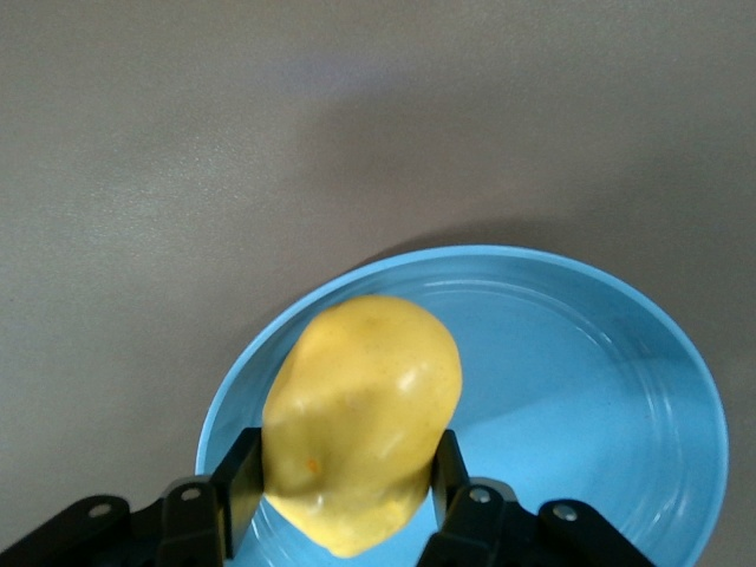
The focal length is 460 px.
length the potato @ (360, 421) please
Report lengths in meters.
0.082 meters.
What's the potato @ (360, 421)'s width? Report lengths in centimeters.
5.9 centimeters.
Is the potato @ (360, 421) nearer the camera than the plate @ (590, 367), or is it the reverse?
The potato.
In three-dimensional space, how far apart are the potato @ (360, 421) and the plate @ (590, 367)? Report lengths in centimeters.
9.7 centimeters.
